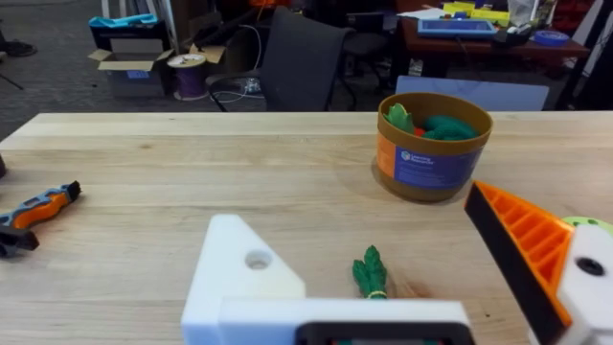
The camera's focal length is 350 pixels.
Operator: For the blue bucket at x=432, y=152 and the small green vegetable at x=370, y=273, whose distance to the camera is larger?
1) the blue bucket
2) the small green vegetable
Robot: 1
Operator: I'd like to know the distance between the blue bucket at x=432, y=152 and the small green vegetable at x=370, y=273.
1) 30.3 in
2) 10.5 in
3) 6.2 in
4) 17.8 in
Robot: 3
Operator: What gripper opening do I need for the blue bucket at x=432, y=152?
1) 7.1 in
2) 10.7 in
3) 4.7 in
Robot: 3
